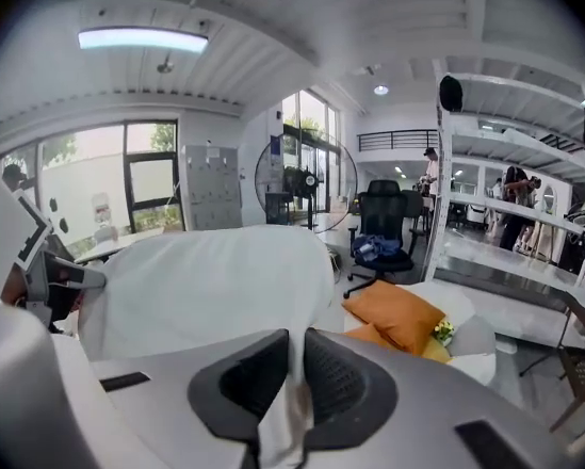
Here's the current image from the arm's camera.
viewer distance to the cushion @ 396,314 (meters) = 0.80
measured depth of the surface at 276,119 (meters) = 3.98
